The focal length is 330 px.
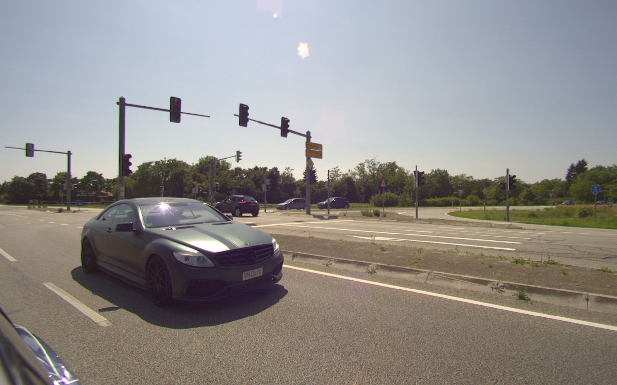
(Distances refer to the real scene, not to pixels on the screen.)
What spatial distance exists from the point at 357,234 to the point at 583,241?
646cm

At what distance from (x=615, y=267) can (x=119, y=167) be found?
18.9 metres

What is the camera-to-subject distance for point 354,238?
10.4 meters

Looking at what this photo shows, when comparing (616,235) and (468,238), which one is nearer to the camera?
(468,238)

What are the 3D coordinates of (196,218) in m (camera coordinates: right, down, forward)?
(-2.23, 0.50, 6.52)

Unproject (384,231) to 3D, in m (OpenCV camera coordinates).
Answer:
(2.90, 1.44, 12.64)

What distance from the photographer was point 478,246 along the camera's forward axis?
8.40 metres

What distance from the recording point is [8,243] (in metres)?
10.3

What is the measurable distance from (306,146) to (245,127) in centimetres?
619

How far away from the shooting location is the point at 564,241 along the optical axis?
9.53m

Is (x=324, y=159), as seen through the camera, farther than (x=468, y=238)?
Yes

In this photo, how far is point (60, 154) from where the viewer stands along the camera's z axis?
34.3m

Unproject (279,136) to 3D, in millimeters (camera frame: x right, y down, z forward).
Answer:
(-2064, -3915, 23461)

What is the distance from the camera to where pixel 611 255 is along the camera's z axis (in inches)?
283

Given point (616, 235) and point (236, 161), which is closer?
point (616, 235)

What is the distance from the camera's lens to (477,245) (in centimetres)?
856

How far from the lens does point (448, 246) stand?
8.55 metres

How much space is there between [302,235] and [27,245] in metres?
8.37

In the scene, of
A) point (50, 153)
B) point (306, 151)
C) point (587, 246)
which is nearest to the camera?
point (587, 246)

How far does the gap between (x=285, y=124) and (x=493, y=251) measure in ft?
58.2

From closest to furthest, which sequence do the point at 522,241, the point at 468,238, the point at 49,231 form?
the point at 522,241 → the point at 468,238 → the point at 49,231

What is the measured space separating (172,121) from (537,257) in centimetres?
1808

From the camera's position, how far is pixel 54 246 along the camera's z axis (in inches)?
380
